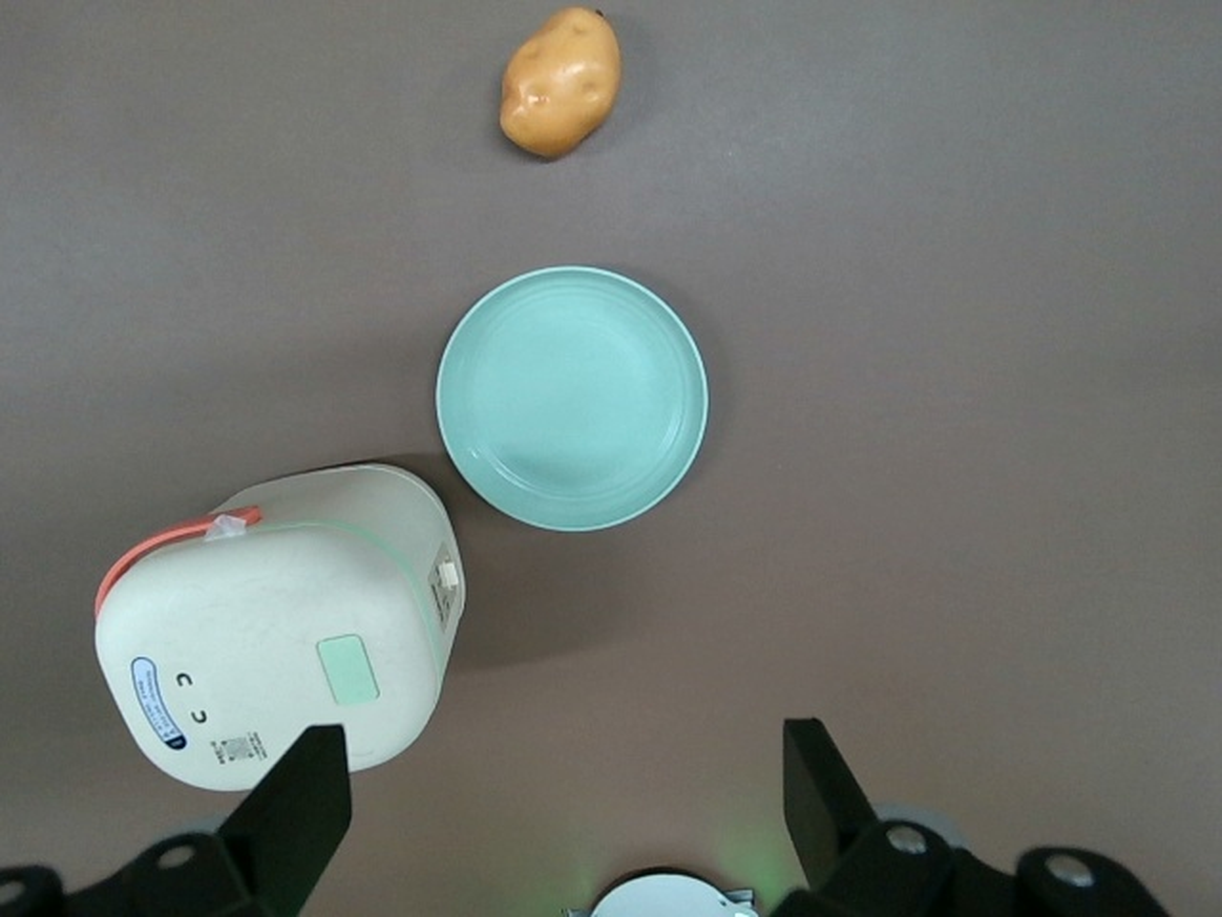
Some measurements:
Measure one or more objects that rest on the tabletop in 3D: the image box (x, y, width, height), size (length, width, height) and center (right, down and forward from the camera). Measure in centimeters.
1. turquoise plate: [437, 266, 271, 265], [19.5, 19.5, 1.7], [-2.9, -4.3, 56.0] cm

